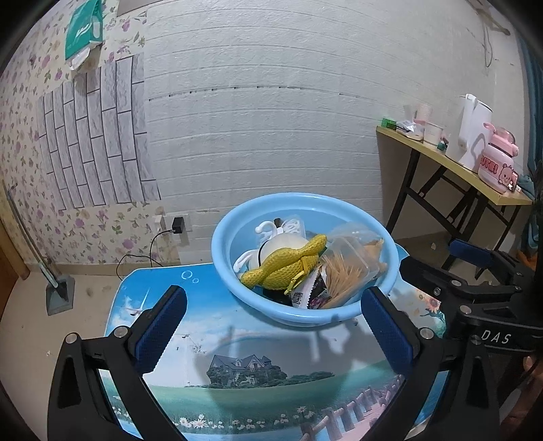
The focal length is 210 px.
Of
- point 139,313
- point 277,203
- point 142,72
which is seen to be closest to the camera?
point 139,313

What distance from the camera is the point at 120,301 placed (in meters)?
0.268

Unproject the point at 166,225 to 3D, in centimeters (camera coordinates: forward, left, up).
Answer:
(82.0, 46.1, 0.4)

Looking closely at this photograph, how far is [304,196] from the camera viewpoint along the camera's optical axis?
14.74 inches

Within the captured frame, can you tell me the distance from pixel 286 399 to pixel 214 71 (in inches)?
31.72

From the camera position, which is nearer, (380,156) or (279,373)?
(279,373)

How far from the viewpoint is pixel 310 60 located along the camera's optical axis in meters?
0.540

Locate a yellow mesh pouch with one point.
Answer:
[282, 268]

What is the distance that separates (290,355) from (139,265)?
100.2 cm

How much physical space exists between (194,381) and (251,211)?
27.1cm

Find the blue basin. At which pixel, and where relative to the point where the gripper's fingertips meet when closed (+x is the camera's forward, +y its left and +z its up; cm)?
[223,257], offset (11.2, 5.8, -0.3)

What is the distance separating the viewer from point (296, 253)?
205 millimetres

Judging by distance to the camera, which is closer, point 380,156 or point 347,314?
point 347,314

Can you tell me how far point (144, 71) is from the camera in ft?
1.482

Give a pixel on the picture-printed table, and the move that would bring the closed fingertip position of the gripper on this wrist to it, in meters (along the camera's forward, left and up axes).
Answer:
(237, 372), offset (0.074, 0.043, -0.142)

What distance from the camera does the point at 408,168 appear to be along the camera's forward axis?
2.444 ft

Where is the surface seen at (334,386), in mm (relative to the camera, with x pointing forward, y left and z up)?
(188, -74, -192)

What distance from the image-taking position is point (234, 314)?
0.276m

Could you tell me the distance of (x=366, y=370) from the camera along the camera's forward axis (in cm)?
20.1

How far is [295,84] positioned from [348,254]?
632 millimetres
